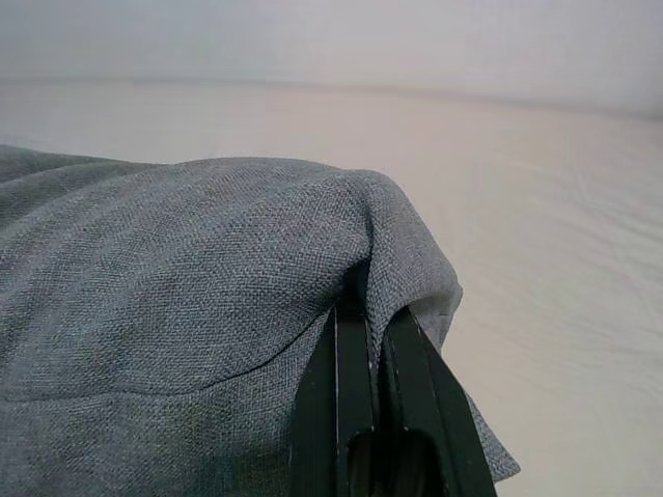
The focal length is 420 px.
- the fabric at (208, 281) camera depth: 3.8 inches
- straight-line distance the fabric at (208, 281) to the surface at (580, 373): 16.6 inches
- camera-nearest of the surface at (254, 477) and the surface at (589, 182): The surface at (254, 477)
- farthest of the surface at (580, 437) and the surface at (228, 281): The surface at (580, 437)
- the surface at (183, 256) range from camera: 4.0 inches
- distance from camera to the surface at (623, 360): 16.6 inches
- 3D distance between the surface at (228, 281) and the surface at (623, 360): 18.2 inches
